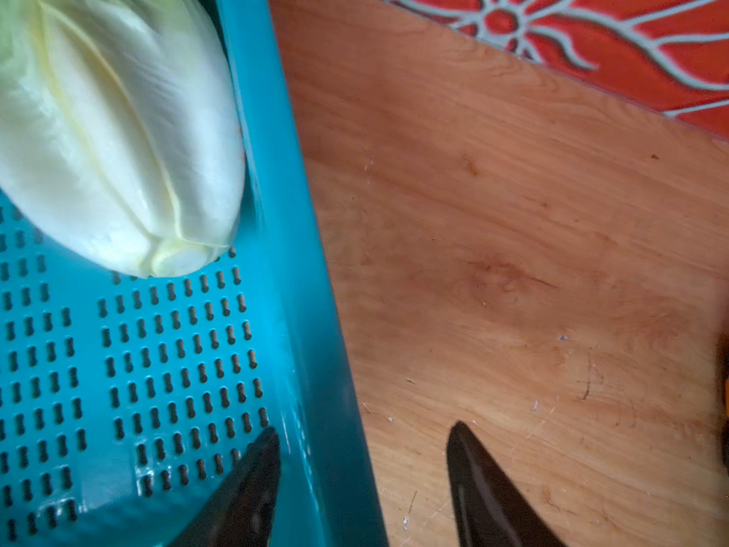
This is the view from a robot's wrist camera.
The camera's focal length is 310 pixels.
How much is the distance from point (704, 187) to point (61, 189)? In inches, please.
Answer: 15 inches
What's the spatial distance between point (219, 191) and point (504, 25)? In inches, please.
Answer: 9 inches
From point (200, 235), how far is point (686, 192)? In inches, please.
Answer: 13 inches
Please tell me the depth of point (504, 25) as seen from the camera. In inches, please.
Answer: 9 inches
What's the range from the camera to point (61, 189)? In inches, please.
Answer: 4 inches
Depth estimate for point (686, 192), please. In inches, please.
Answer: 9 inches
